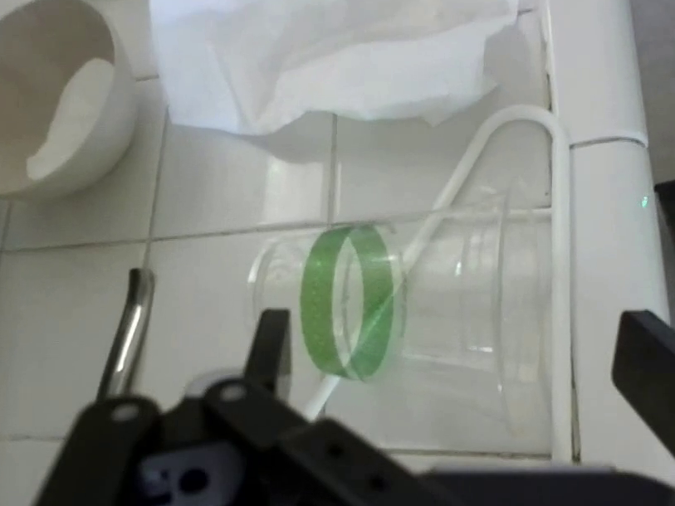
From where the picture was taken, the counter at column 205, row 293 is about 0.33 m away.
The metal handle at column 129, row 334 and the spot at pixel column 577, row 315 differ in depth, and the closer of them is the spot at pixel column 577, row 315.
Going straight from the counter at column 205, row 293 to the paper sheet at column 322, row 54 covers 0.15 m.
